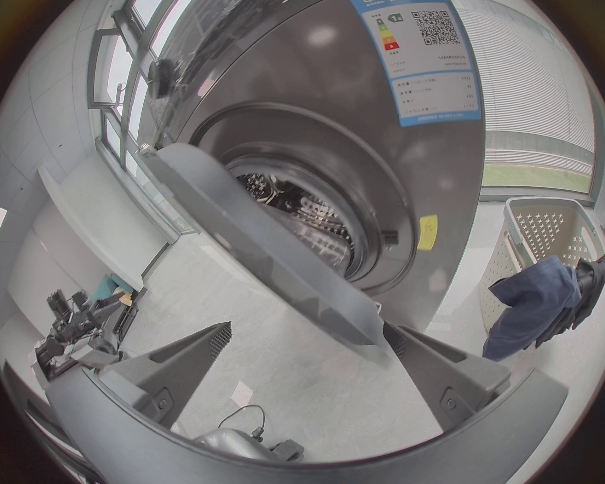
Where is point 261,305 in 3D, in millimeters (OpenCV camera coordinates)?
(-226, 343, 841)

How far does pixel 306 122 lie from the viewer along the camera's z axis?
12.6cm

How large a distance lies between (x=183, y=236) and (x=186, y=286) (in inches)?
76.92

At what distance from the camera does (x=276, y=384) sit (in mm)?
508

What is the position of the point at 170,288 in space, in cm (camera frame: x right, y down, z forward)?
(-151.6, 53.3, 153.4)

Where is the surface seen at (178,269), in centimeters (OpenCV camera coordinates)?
(-158.5, 35.1, 177.8)

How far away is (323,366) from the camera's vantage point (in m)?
0.499

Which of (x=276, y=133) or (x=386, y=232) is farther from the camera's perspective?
(x=386, y=232)

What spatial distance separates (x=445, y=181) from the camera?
114mm

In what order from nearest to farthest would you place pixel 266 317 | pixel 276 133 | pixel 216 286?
pixel 276 133 < pixel 266 317 < pixel 216 286

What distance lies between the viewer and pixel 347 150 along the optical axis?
133 mm

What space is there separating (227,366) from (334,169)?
0.928 m

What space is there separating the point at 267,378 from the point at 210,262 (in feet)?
4.131

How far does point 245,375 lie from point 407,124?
896mm

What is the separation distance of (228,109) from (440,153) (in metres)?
0.209

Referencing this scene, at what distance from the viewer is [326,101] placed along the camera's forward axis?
10.8 centimetres

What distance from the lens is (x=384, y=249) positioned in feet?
0.695

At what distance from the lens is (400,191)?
14.3 cm

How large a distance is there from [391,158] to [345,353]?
0.607 metres

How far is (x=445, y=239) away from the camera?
15.5 cm

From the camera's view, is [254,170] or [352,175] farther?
[254,170]

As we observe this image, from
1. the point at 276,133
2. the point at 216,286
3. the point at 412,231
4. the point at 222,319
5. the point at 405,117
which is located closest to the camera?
the point at 405,117

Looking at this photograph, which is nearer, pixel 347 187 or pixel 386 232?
pixel 347 187
